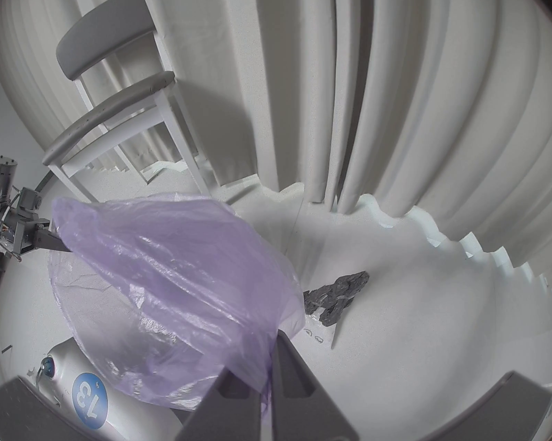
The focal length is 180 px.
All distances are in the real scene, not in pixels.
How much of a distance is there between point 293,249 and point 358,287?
252 millimetres

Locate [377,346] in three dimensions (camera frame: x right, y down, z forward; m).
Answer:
(0.251, 0.295, 0.336)

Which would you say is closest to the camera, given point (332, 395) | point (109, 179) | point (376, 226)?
point (332, 395)

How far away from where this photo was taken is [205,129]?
478 mm

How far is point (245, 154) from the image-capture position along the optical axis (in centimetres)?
59.8

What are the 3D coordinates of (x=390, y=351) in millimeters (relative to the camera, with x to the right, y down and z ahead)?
(285, 308, 324)

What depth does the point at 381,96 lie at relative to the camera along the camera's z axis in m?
0.27

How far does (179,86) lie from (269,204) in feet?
1.46

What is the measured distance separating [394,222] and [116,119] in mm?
811

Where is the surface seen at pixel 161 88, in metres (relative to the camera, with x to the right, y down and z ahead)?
(-0.224, -0.277, 0.276)

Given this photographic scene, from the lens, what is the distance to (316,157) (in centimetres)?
43.6

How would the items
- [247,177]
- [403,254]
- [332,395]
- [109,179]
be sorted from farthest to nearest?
[109,179]
[247,177]
[403,254]
[332,395]

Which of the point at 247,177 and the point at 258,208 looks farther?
the point at 247,177

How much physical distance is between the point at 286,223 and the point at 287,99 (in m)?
0.35

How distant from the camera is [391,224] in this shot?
539 mm

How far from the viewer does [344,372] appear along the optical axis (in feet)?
1.01

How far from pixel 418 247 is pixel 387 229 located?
0.12 metres

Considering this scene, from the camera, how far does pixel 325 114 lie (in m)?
0.34

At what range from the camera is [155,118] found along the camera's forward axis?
31.8 cm

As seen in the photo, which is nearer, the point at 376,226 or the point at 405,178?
the point at 405,178

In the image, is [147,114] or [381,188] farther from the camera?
[381,188]

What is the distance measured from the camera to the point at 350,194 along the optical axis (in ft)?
1.56

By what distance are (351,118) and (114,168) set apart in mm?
1391
